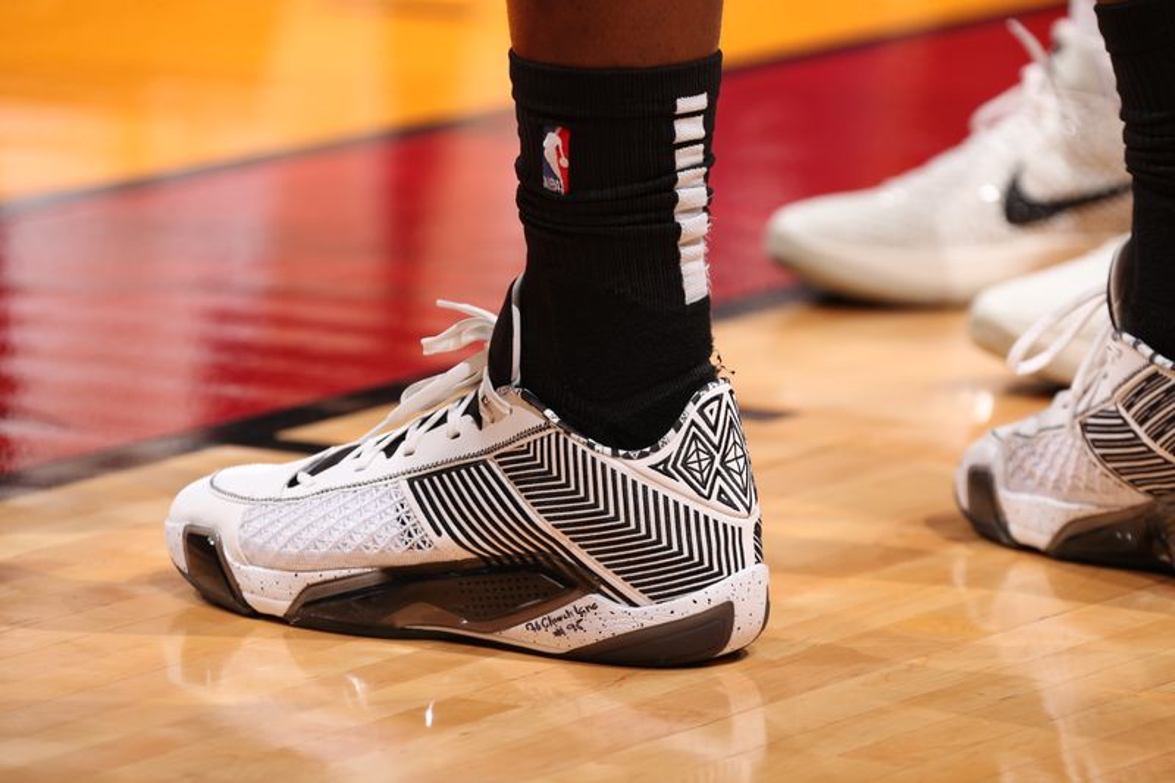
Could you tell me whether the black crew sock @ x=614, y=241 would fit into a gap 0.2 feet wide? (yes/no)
No.
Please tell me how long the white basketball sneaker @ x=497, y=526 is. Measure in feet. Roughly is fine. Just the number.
1
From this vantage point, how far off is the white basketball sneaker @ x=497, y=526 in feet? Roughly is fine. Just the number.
5
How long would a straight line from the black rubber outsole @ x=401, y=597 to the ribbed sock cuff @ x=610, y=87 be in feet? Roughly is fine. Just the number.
1
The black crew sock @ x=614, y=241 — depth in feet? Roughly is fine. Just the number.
5
